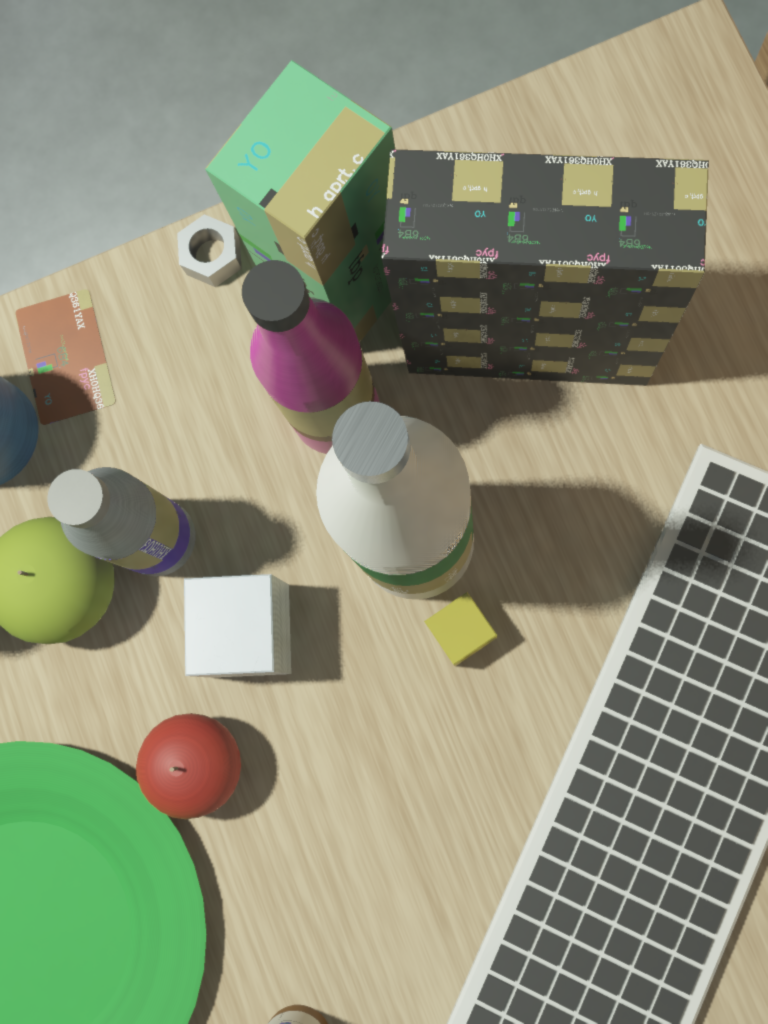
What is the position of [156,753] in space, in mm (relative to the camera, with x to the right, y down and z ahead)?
(-136, 144, 687)

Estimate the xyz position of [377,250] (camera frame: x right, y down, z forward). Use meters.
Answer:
(-0.004, -0.156, 0.685)

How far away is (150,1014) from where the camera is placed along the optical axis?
705 millimetres

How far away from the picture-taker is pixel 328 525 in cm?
56.3

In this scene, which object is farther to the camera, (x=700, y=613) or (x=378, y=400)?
(x=378, y=400)

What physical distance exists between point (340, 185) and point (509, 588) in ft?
0.938

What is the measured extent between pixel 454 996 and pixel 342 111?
518 mm

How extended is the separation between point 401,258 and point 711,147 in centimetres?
32.1

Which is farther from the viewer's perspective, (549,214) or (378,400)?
(378,400)

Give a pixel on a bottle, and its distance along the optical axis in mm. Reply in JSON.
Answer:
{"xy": [122, 520], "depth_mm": 639}

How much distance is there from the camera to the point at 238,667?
683 mm

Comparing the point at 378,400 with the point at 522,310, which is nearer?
the point at 522,310

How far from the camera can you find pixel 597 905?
0.688 metres

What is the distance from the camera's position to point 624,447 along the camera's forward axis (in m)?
0.748

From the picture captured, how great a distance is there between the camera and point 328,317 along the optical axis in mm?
604

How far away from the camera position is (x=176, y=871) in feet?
2.346

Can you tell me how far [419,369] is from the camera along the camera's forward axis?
75.7cm

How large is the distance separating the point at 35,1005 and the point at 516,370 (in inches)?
19.78
